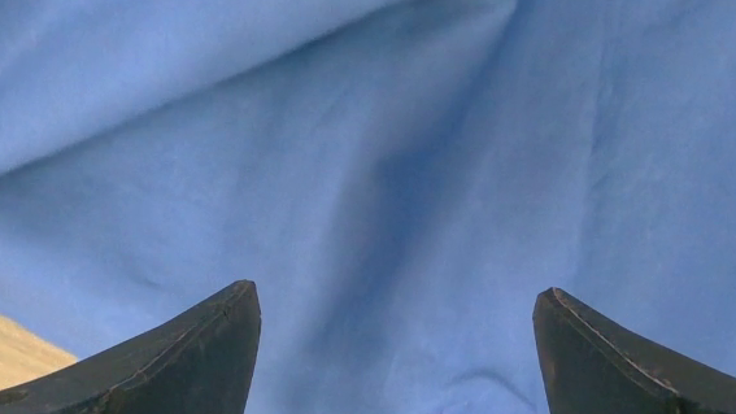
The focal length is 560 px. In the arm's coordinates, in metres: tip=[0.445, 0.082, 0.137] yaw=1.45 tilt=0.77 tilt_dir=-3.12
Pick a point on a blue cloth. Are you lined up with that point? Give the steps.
Blue cloth: at (536, 43)
Spot straight below the gripper: (431, 243)
Gap right in the image ≈ 0.046 m
Gap up in the image ≈ 0.088 m
Image right, in the arm's axes = (cos(yaw), sin(yaw)) = (cos(1.45), sin(1.45)) = (0.121, 0.993)
Image up, in the arm's axes = (-sin(yaw), cos(yaw)) = (-0.993, 0.121)
Move = gap right × image right + gap up × image up = 0.046 × (0.121, 0.993) + 0.088 × (-0.993, 0.121) = (-0.082, 0.056) m
Goal = tip + move = (0.445, 0.082) + (-0.082, 0.056) = (0.363, 0.138) m
Length of the move = √((-0.082)² + 0.056²) = 0.099 m
Lined up (within 0.02 m)? 0.099 ≥ 0.02, so no
